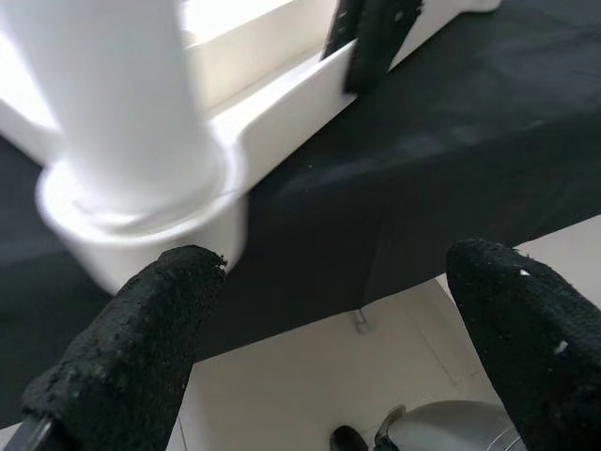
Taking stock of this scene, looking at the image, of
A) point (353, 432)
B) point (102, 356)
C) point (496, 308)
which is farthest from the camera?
point (353, 432)

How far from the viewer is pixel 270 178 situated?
0.548ft

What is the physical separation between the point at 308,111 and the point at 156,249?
0.307 feet

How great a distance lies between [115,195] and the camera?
0.11 meters

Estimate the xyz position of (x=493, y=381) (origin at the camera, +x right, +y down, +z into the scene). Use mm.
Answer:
(39, 32, 80)

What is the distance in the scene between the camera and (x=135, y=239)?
0.11 meters

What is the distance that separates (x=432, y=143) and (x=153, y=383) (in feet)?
0.57

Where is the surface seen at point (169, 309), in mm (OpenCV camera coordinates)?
(-25, 16, 72)

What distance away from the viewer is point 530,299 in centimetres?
6.9

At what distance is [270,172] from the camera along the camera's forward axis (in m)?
0.17

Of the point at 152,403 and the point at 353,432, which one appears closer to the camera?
the point at 152,403

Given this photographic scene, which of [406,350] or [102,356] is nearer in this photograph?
[102,356]

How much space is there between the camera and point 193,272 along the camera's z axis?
8.5 cm

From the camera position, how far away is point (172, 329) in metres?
0.07

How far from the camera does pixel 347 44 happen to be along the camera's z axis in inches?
6.87

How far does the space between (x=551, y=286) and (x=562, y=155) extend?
20.6 centimetres

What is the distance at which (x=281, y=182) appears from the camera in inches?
6.56

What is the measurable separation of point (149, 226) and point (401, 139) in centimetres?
13.5

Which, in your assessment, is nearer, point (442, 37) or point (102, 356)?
point (102, 356)

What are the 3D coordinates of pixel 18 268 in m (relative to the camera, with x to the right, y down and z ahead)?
(-0.090, 0.013, 0.121)

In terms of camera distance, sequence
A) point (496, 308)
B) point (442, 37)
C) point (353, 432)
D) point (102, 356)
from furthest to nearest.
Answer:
point (353, 432)
point (442, 37)
point (496, 308)
point (102, 356)

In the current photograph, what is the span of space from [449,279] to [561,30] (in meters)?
0.29

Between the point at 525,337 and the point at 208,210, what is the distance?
8.8 cm
